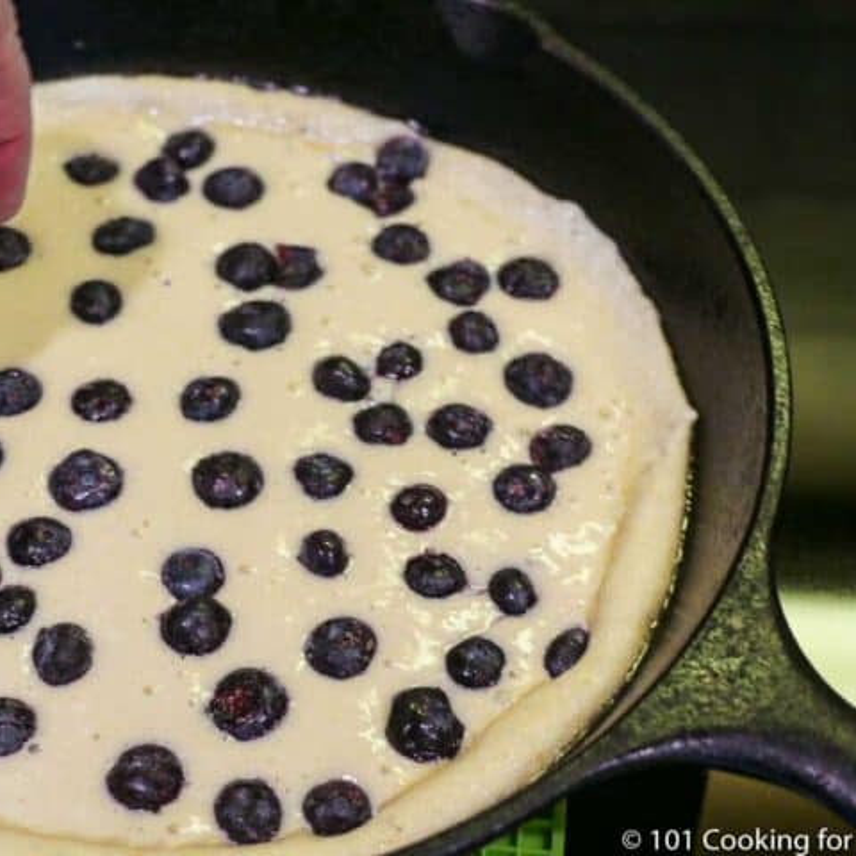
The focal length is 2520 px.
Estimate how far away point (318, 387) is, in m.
0.511
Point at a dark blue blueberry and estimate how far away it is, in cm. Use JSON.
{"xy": [423, 724], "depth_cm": 45.7}
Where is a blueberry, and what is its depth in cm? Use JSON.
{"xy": [248, 703], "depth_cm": 46.1}
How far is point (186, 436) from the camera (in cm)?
50.4
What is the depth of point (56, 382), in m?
0.513
